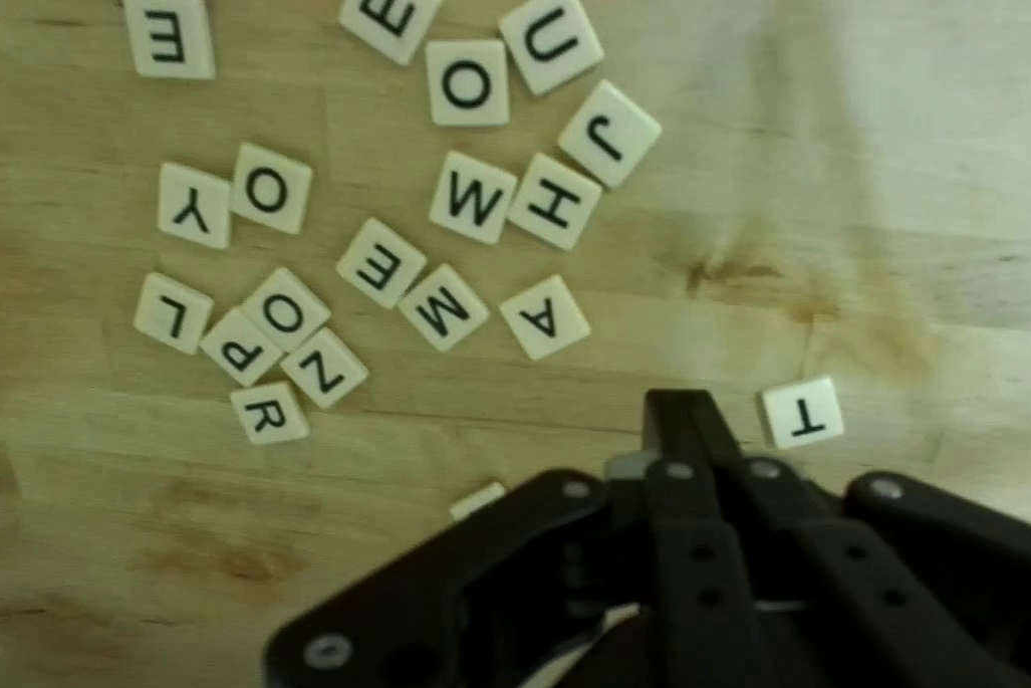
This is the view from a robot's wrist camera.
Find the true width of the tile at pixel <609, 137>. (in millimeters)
19 mm
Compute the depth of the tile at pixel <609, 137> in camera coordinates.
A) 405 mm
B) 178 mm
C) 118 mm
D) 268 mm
B
